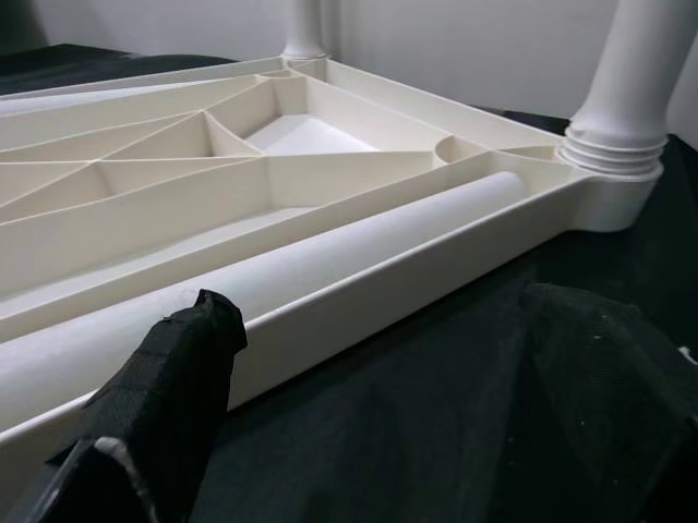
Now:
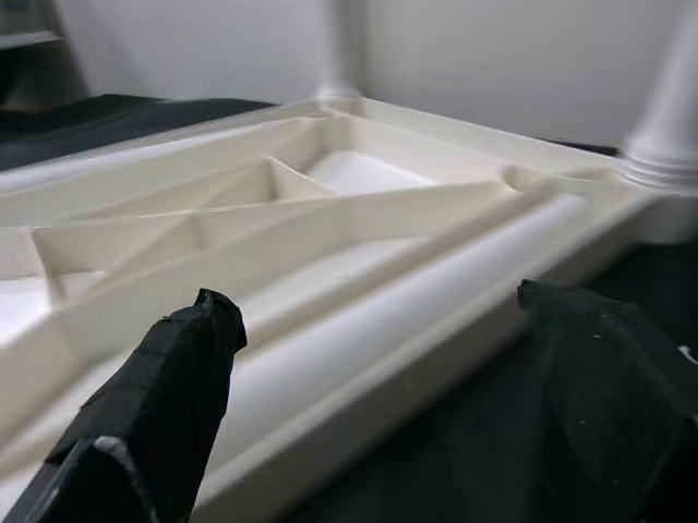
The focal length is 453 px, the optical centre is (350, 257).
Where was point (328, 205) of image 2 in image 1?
[247, 163]
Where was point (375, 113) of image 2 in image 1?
[335, 76]
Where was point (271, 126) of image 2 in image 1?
[219, 81]
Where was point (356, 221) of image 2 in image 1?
[277, 183]
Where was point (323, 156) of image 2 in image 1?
[273, 117]
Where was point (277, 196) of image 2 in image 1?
[211, 154]
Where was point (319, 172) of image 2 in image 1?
[260, 133]
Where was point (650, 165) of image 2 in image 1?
[587, 144]
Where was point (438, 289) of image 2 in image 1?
[328, 256]
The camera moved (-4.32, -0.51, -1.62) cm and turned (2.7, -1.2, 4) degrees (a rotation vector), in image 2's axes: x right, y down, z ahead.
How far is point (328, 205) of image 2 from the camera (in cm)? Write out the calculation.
Same point in image 1: (247, 163)
Lens distortion: small
With the camera's turn undone = (247, 163) rotated by (-2.7, 1.2, -4) degrees = (252, 192)
Disparity in x = 252 - 328 = -76 px
Pixels from centre = 252 - 350 = -98 px
Depth = (focal length * move right - pixels from centre * move ahead) / disparity = (453 * (-4.32) - (-98) * (-1.62)) / (-76) = (-1956.96 - 158.76) / (-76) = -2115.72 / (-76) = 27.8 cm
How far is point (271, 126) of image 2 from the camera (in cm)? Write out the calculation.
Same point in image 1: (219, 81)
Lens distortion: small
With the camera's turn undone = (219, 81) rotated by (-2.7, 1.2, -4) degrees = (220, 115)
Disparity in x = 220 - 271 = -51 px
Pixels from centre = 220 - 350 = -130 px
Depth = (focal length * move right - pixels from centre * move ahead) / disparity = (453 * (-4.32) - (-130) * (-1.62)) / (-51) = (-1956.96 - 210.6) / (-51) = -2167.56 / (-51) = 42.5 cm
